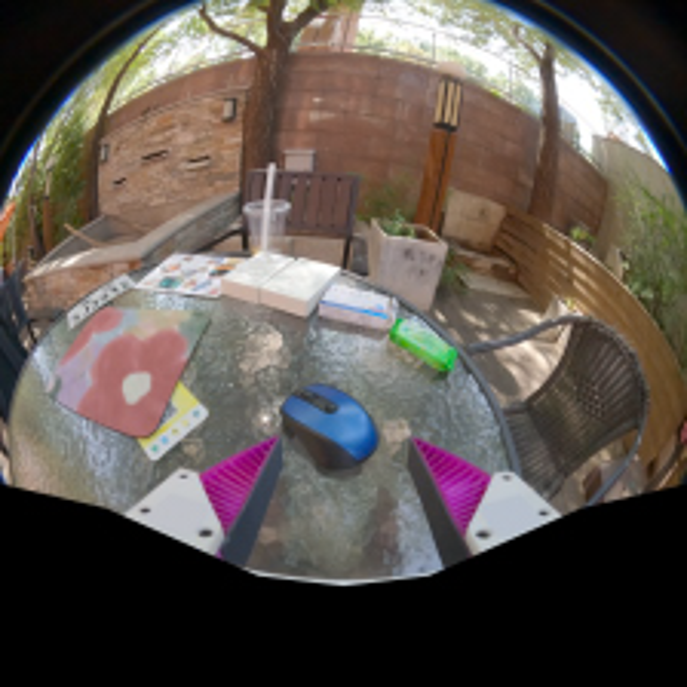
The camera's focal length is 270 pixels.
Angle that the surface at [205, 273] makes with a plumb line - 88°
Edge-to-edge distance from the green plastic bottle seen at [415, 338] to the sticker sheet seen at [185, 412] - 22.8 cm
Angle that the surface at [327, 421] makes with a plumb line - 75°
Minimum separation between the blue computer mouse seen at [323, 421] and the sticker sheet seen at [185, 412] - 7.6 cm
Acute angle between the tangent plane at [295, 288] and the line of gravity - 89°
